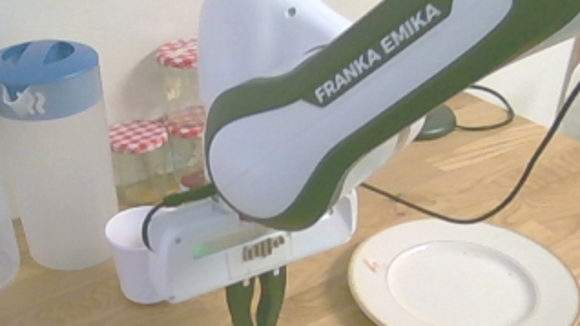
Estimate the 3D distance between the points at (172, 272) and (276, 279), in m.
0.117
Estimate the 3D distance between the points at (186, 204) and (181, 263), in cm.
4.9
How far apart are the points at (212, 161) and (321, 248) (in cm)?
24.1
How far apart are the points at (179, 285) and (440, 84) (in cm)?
31.1
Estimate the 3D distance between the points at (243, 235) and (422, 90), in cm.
27.7
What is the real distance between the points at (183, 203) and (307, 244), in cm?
13.5
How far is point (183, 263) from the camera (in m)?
0.598
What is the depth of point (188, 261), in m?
0.601
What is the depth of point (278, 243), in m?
0.641
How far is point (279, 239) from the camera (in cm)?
64.0
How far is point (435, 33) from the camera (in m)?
0.353
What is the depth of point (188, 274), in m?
0.607
